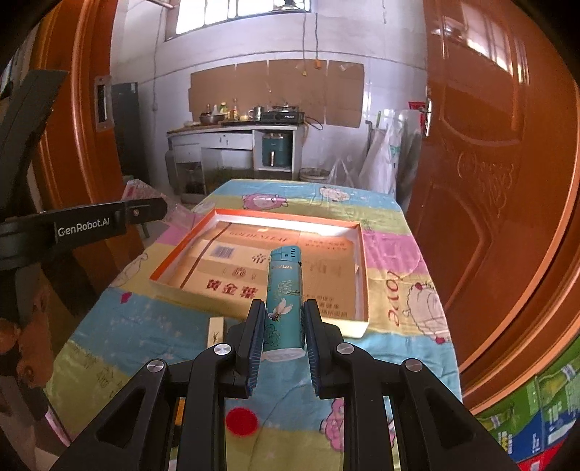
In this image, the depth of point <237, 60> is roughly 1.60m.
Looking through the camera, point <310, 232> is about 0.43m away.
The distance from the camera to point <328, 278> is 0.33m.
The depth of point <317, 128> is 1.86m.
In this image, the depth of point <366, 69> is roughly 1.45m.
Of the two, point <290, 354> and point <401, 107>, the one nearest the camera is point <290, 354>.
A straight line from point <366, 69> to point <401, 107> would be 0.48m long.
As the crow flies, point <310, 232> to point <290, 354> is 0.34m.
